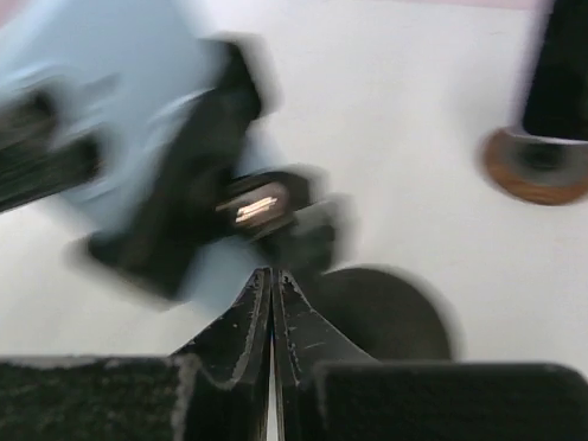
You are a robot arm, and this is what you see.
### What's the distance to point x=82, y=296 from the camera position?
34.9 cm

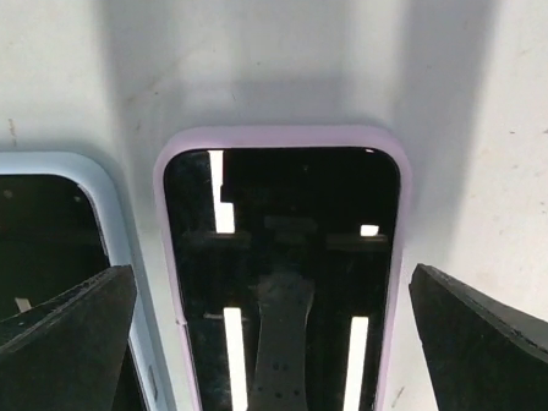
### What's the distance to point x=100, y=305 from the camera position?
12.0 cm

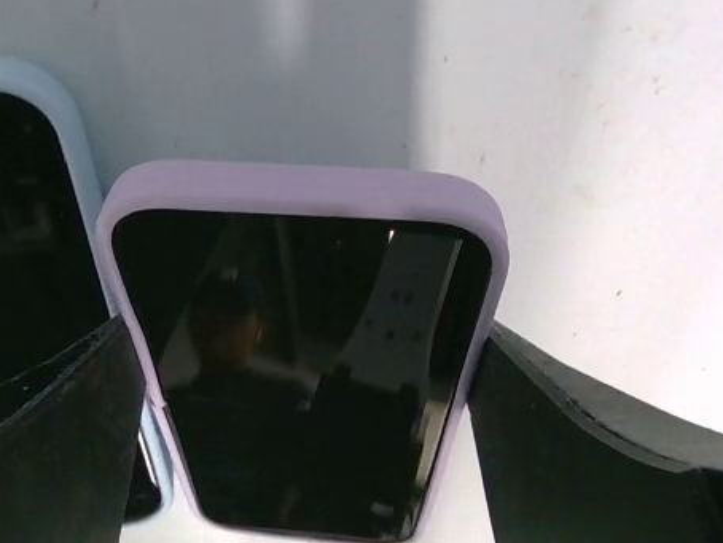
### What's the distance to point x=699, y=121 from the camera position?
16.5 cm

